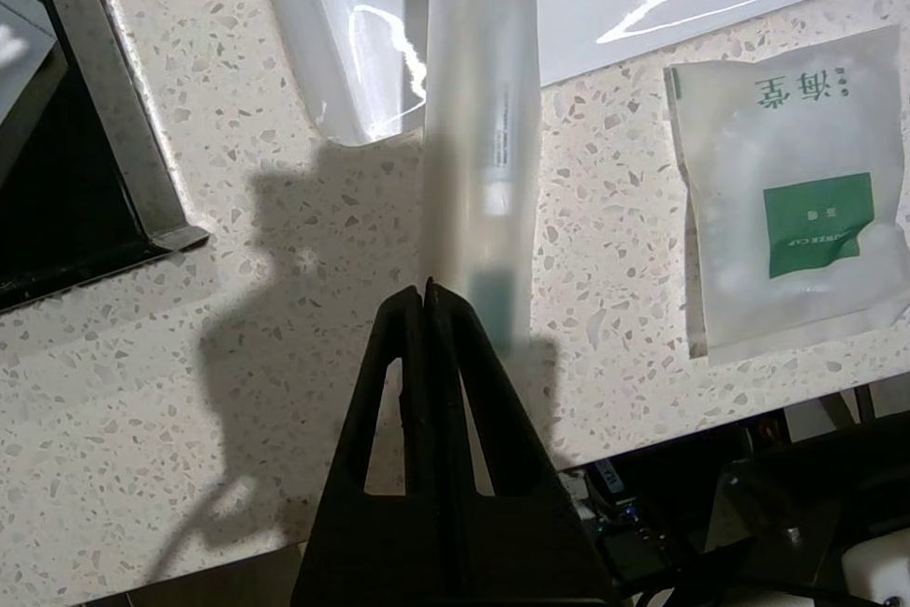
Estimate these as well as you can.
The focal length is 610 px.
Q: How much length does the sachet have, in metres? Leave out the unit.
A: 0.089
Q: Along the viewing direction, how far away is the toothbrush, in metres? Leave out the unit.
A: 0.187
